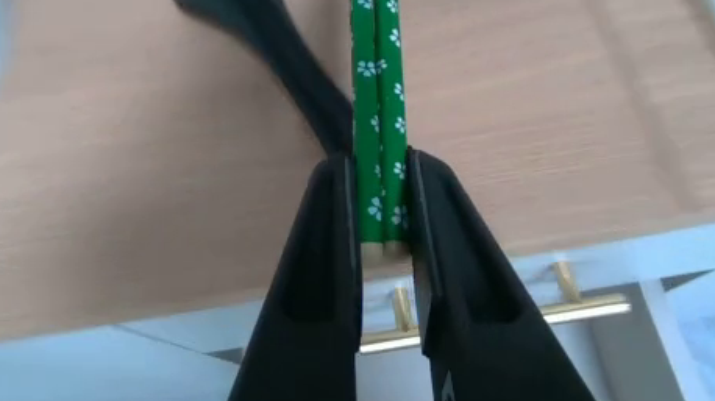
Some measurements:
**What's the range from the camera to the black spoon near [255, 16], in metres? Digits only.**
0.199

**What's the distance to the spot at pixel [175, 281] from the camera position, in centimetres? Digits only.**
18.5

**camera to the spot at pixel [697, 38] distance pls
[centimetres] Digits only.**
20.6

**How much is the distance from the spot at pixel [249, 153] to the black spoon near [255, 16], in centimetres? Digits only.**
5.5

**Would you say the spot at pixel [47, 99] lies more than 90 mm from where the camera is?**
yes

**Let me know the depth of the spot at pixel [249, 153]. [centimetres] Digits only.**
20.4

